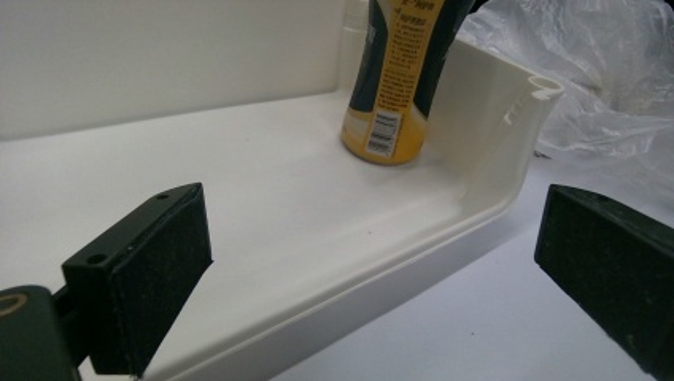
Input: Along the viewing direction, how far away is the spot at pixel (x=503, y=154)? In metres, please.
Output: It's about 0.191 m away.
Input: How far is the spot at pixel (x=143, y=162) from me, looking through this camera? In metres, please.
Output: 0.216 m or so.
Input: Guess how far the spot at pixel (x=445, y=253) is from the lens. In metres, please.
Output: Estimated at 0.190 m.
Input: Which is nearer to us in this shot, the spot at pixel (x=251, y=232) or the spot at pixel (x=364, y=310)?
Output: Closer: the spot at pixel (x=364, y=310)
